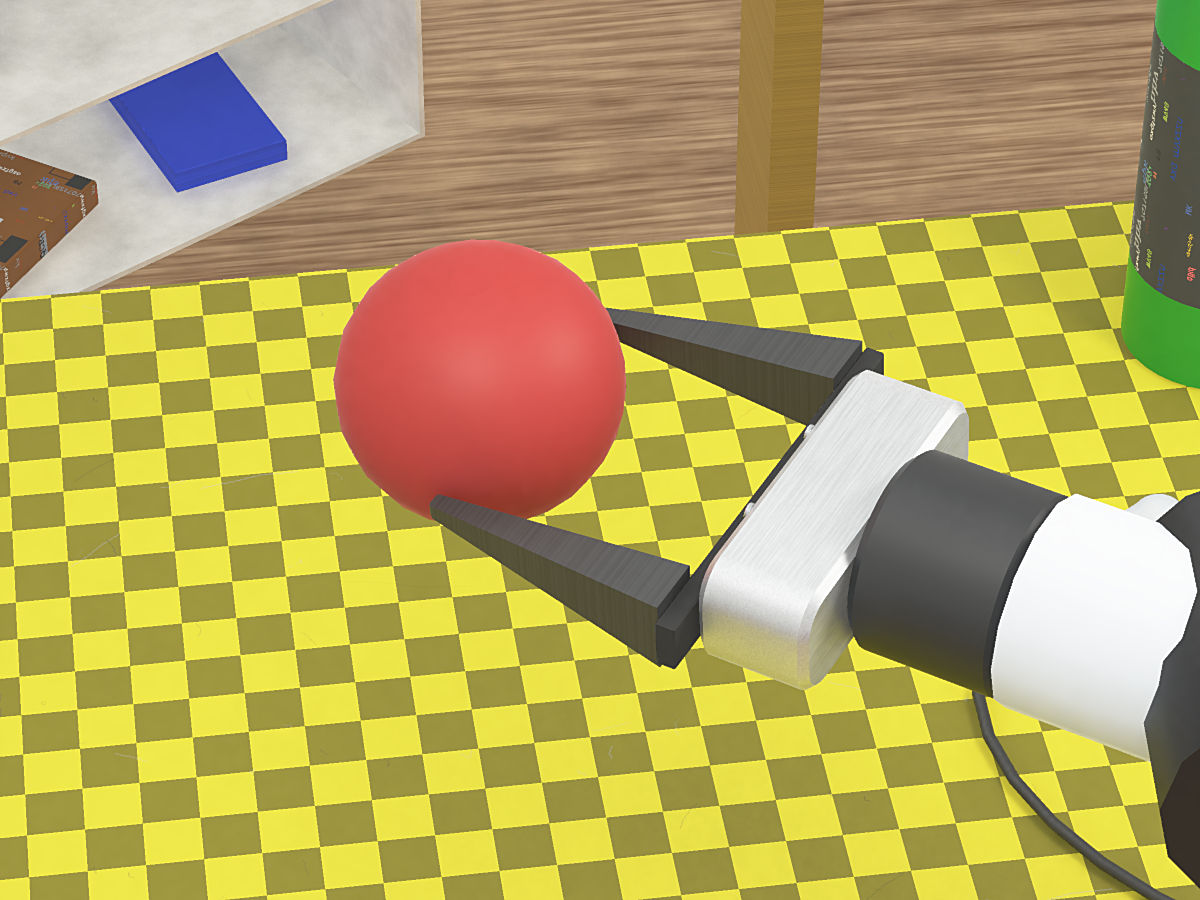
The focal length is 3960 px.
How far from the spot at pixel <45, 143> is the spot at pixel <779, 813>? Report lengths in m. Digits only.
1.95
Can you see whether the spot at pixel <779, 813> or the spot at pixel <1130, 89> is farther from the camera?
spot at pixel <1130, 89>
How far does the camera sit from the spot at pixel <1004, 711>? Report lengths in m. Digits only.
1.45
